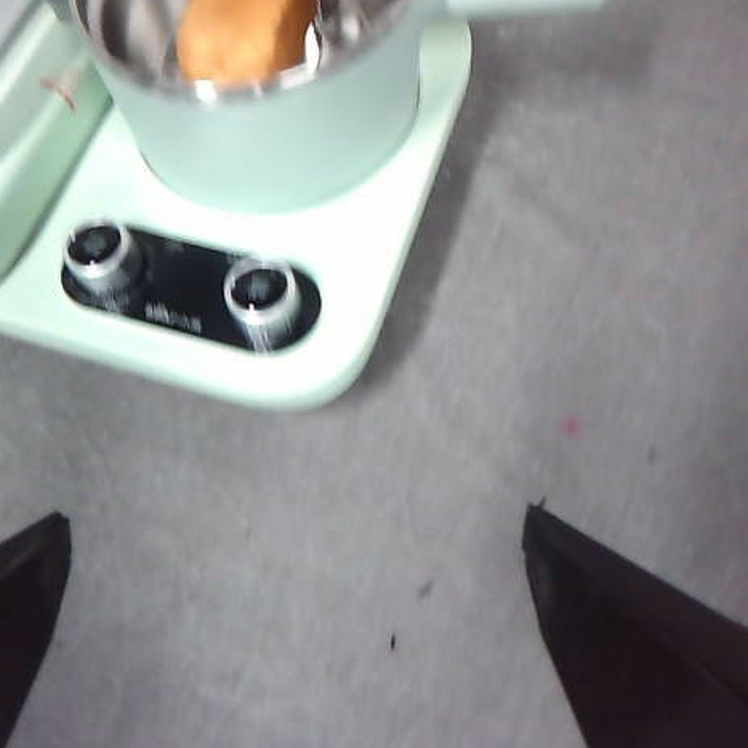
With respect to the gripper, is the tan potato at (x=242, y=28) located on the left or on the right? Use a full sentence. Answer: With respect to the fingers, the tan potato at (x=242, y=28) is located on the left.
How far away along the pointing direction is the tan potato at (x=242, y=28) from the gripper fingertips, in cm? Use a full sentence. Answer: Moving straight along its axis, the tool tip reaches the level of the tan potato at (x=242, y=28) after 23.4 centimeters.
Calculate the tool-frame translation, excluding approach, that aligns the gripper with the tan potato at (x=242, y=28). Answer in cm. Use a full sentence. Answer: Aligning the claw with the tan potato at (x=242, y=28) in gripper coordinates takes 2.3 centimeters left and 9.3 centimeters up.
